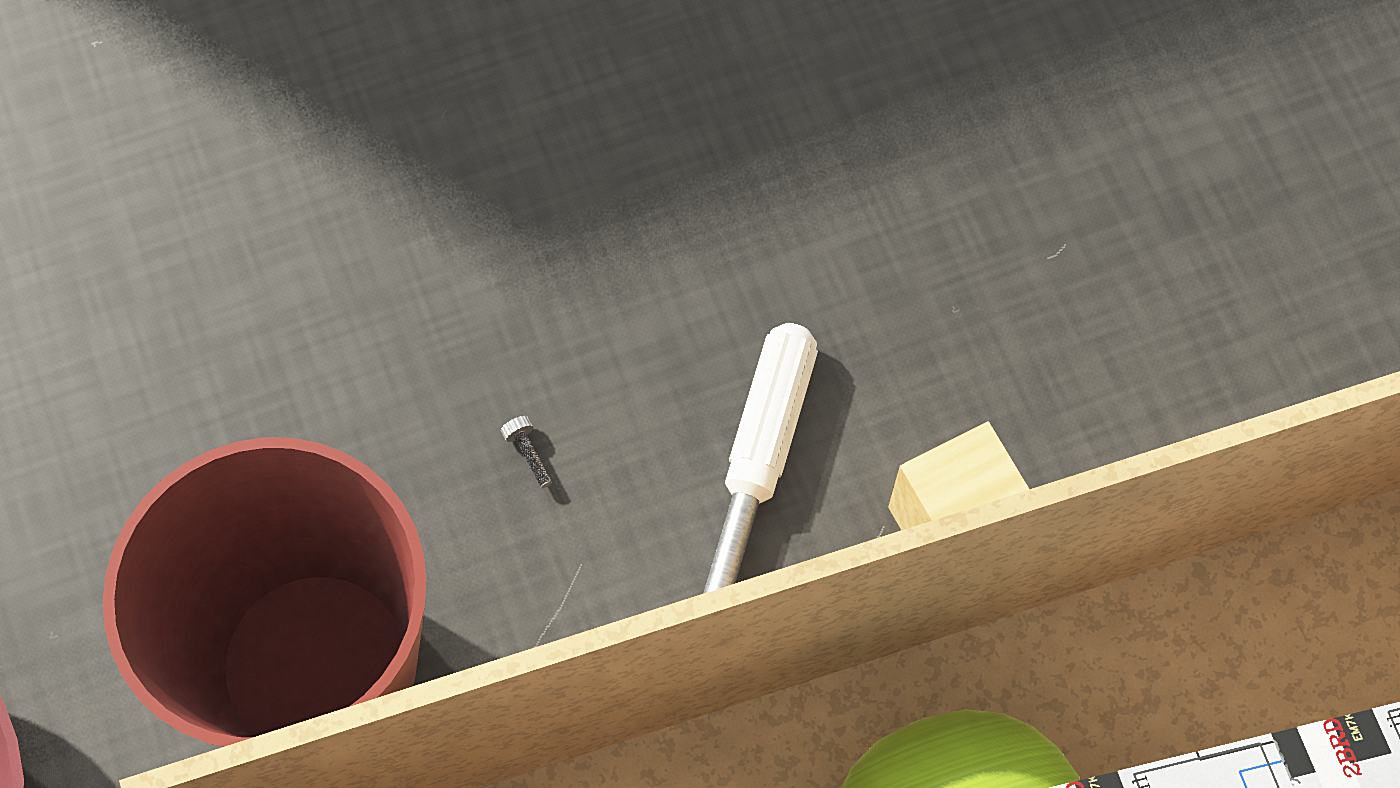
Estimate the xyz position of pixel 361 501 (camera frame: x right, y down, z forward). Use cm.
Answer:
(-9.3, 3.0, 60.9)

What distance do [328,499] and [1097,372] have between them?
0.806 ft

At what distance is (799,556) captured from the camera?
677mm

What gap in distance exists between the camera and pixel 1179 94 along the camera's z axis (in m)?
0.733

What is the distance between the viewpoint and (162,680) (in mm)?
597

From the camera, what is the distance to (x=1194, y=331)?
0.703m

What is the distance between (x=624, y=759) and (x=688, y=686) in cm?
5.0

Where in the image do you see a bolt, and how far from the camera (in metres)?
[519,435], 0.683 metres

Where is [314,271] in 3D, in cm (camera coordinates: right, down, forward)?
(-12.4, -3.9, 70.9)

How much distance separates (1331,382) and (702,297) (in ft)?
0.659

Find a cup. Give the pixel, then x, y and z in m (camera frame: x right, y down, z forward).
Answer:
(265, 590), at (-0.131, 0.059, 0.666)

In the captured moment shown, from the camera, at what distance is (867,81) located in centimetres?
73.4

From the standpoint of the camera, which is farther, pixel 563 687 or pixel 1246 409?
pixel 1246 409

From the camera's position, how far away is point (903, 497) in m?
0.658

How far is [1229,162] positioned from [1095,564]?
0.532 ft

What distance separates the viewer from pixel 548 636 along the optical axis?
668 millimetres

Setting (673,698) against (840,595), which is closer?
(840,595)

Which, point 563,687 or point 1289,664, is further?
point 1289,664

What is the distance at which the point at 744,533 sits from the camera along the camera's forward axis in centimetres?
66.7
